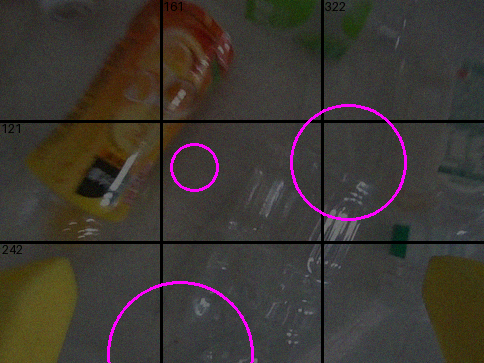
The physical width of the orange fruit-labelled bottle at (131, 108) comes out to 0.053 m.
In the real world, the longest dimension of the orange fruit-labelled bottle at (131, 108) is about 0.186 m.
